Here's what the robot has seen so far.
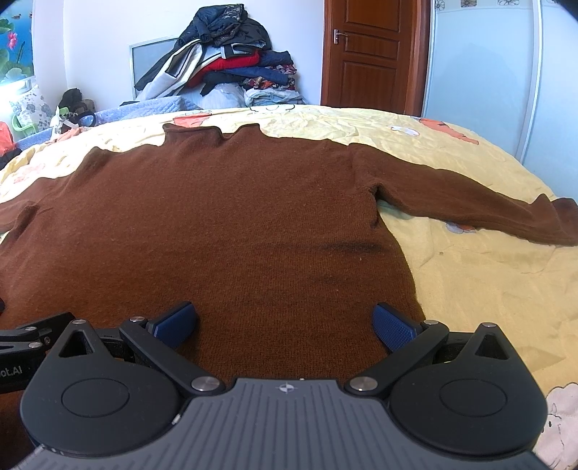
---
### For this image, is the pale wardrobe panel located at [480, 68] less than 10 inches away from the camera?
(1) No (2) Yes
1

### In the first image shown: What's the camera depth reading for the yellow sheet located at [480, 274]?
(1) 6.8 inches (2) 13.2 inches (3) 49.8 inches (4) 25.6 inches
1

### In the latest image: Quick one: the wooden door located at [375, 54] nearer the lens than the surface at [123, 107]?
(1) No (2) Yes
1

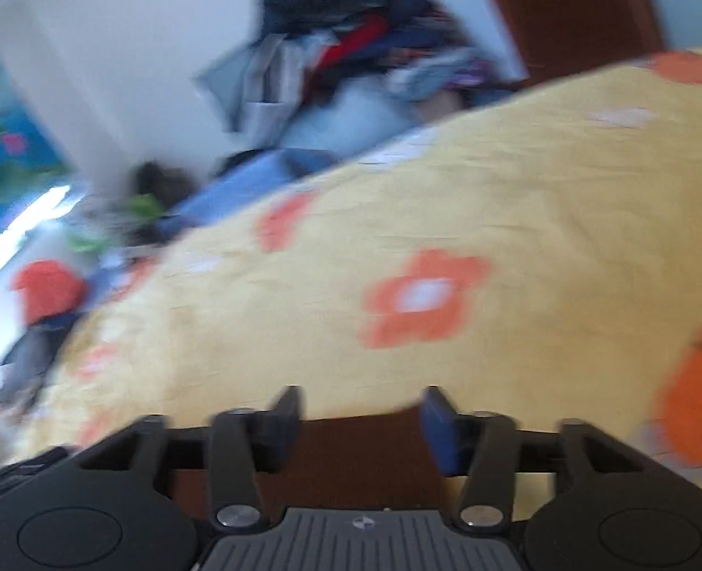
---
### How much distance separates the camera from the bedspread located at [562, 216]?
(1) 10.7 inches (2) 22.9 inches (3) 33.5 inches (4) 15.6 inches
1

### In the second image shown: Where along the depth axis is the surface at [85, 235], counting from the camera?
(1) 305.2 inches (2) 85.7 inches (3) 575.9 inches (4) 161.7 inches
2

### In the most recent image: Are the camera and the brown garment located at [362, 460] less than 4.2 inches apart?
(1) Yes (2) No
2

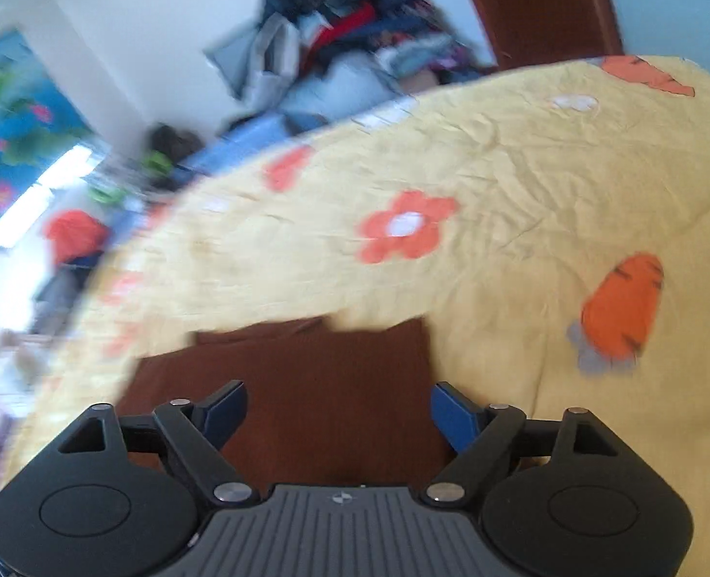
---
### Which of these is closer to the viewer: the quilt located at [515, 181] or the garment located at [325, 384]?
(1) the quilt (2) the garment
2

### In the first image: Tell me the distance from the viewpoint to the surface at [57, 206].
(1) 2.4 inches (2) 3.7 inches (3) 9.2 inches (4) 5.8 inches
3

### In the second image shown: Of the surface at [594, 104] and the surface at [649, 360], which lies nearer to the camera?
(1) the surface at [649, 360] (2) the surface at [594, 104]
1

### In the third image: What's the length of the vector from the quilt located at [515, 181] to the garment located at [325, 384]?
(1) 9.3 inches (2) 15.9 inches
1

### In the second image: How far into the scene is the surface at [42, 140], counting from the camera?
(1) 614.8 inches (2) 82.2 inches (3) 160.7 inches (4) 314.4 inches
2

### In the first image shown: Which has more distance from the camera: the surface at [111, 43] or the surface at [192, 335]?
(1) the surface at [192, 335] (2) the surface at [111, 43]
2

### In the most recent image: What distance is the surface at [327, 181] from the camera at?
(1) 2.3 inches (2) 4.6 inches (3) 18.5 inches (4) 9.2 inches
3

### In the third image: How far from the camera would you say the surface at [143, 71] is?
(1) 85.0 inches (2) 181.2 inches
1

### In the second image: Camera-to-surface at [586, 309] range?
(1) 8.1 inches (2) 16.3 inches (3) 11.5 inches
1

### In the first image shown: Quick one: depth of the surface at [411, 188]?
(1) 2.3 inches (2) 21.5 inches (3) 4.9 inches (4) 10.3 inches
4

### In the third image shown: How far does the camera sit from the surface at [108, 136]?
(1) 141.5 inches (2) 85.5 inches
2

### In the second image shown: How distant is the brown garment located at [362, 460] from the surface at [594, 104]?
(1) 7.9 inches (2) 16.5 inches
2

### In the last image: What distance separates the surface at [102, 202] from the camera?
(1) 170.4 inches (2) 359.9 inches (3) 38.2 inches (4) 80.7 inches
4

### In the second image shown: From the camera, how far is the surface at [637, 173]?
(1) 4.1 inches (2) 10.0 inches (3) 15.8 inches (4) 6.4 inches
2

